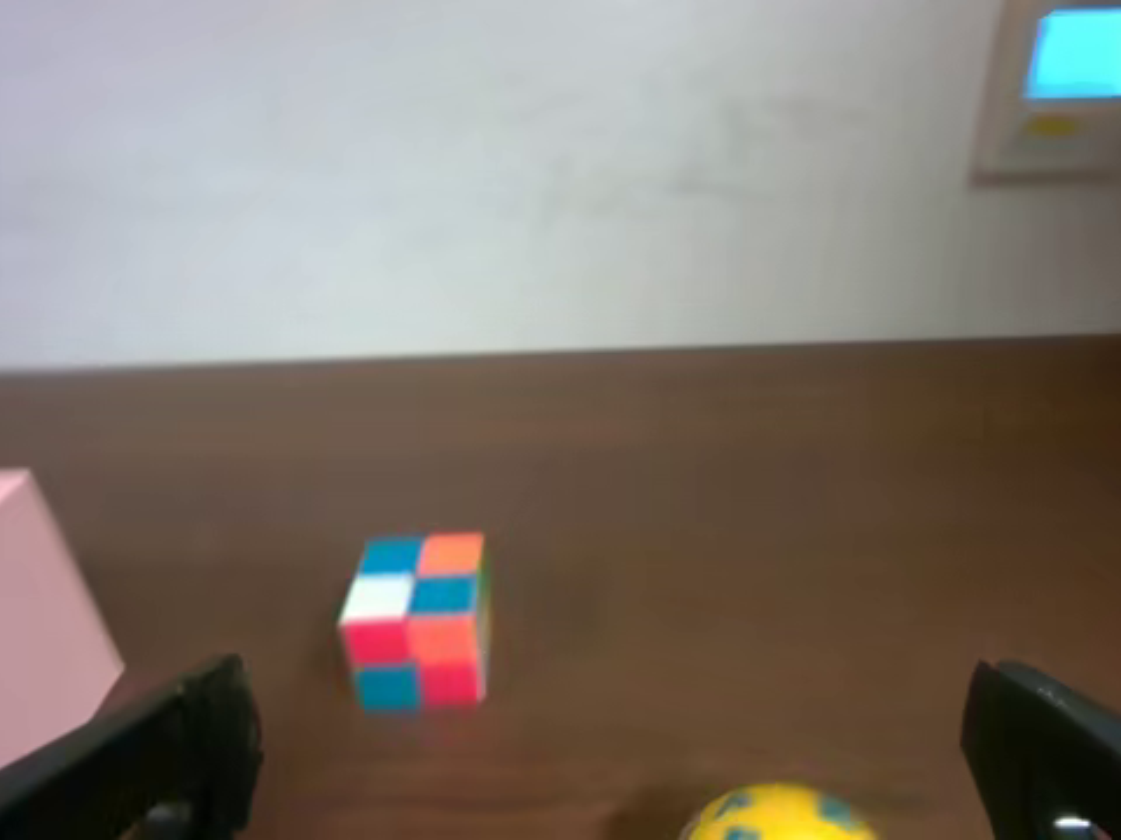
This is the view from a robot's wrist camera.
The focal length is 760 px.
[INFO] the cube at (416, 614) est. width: 5 cm
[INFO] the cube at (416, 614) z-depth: 29 cm
